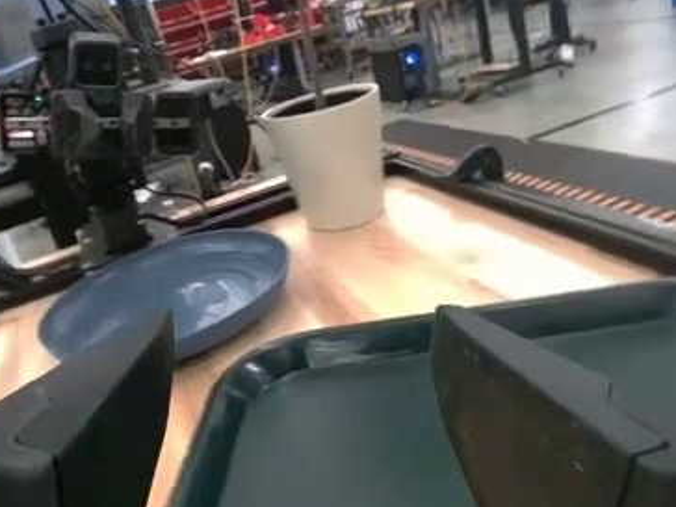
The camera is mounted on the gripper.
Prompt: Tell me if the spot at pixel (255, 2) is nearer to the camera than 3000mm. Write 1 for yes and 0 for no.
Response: 0

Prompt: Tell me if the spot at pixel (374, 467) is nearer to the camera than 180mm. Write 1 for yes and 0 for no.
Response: 0

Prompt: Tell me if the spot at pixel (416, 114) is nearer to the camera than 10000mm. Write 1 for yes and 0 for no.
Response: 1

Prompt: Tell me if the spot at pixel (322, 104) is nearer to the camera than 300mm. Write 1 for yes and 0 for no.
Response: 0

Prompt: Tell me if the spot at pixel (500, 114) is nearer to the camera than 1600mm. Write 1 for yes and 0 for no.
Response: 0

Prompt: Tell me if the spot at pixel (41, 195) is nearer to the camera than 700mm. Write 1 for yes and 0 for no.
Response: 0

